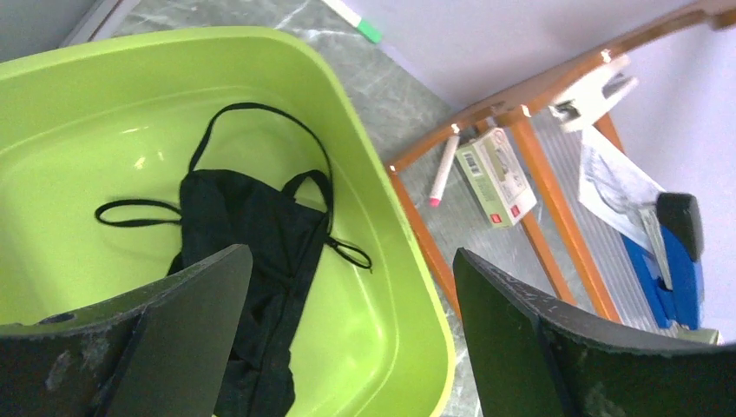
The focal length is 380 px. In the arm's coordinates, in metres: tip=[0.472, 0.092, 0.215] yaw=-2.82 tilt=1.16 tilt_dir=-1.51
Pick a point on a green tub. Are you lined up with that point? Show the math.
Green tub: pixel (111, 103)
Where the gripper would land if it went straight down: (238, 271)
Offset right in the image ≈ -0.105 m
Offset up in the image ≈ 0.115 m
Image right, in the arm's axes = (cos(yaw), sin(yaw)) = (cos(-2.82), sin(-2.82)) = (-0.949, -0.316)
Image up, in the arm's axes = (-sin(yaw), cos(yaw)) = (0.316, -0.949)
Move = offset right * image right + offset up * image up = -0.105 * (-0.949, -0.316) + 0.115 * (0.316, -0.949) = (0.136, -0.076) m
Goal = tip + move = (0.472, 0.092) + (0.136, -0.076) = (0.608, 0.016) m
Length of the move = sqrt(0.136^2 + (-0.076)^2) = 0.156 m
Lined up (within 0.02 m)? 0.156 >= 0.02, so no
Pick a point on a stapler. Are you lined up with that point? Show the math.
Stapler: pixel (667, 268)
Where the gripper would land if it went straight down: (238, 271)
Offset right in the image ≈ 0.368 m
Offset up in the image ≈ 0.008 m
Image right, in the arm's axes = (cos(yaw), sin(yaw)) = (cos(-2.82), sin(-2.82)) = (-0.949, -0.316)
Image up, in the arm's axes = (-sin(yaw), cos(yaw)) = (0.316, -0.949)
Move = offset right * image right + offset up * image up = 0.368 * (-0.949, -0.316) + 0.008 * (0.316, -0.949) = (-0.347, -0.124) m
Goal = tip + move = (0.472, 0.092) + (-0.347, -0.124) = (0.125, -0.032) m
Length of the move = sqrt((-0.347)^2 + (-0.124)^2) = 0.368 m
Lined up (within 0.02 m)? 0.368 >= 0.02, so no
